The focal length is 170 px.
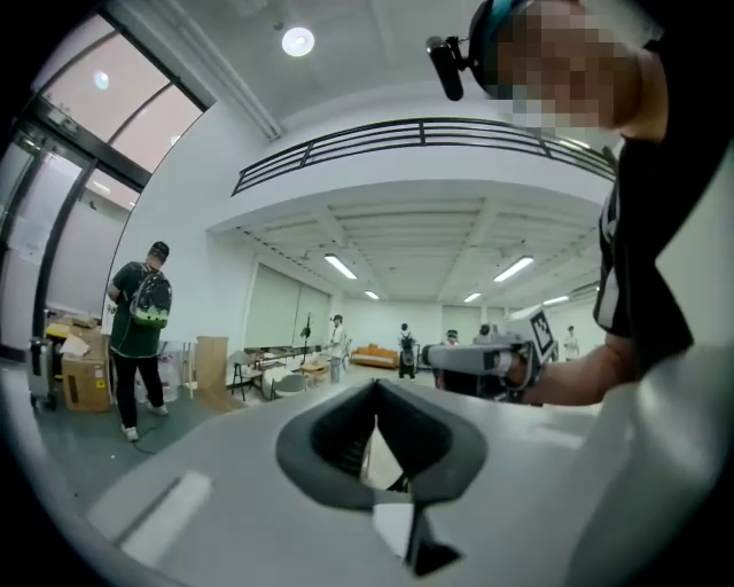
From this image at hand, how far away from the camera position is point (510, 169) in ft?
3.434

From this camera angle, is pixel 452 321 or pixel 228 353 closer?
pixel 228 353

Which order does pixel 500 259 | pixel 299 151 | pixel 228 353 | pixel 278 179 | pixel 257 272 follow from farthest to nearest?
pixel 257 272
pixel 500 259
pixel 228 353
pixel 299 151
pixel 278 179

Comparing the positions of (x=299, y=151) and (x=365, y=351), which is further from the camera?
(x=365, y=351)

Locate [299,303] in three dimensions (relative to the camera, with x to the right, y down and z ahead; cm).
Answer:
(-213.2, 26.7, 479.1)

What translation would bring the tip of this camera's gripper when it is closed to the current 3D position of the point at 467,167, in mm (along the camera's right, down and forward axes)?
(772, -1102, 1028)

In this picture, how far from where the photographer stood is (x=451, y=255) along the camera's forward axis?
9.897ft

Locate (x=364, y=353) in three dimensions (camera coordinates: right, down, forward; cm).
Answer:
(-33.9, 223.9, 625.7)

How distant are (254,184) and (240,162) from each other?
0.958m

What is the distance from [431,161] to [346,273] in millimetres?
2720

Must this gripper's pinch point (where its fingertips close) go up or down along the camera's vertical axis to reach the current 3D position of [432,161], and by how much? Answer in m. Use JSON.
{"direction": "up", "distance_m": 1.201}

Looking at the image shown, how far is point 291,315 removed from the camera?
4466 mm

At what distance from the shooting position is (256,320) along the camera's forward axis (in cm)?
330.3

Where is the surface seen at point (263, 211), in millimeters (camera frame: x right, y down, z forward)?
(-1296, -977, 1721)

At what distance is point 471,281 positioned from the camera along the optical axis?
171.36 inches

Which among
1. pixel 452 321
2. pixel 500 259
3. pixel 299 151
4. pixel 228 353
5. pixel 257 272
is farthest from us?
pixel 452 321

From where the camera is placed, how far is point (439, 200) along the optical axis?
1.716 metres

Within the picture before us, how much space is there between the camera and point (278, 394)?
199.8 cm

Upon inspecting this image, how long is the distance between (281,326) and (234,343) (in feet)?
4.769

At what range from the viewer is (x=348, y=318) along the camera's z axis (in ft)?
21.451

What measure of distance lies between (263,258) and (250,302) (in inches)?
37.60

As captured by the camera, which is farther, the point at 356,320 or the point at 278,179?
the point at 356,320

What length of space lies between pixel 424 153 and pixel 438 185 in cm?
38.1

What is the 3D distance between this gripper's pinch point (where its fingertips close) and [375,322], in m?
6.331

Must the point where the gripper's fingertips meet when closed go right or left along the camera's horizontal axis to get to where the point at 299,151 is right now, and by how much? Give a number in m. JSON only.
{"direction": "left", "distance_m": 1.078}

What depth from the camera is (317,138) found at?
1.911 metres

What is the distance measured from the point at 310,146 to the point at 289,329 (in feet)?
13.651
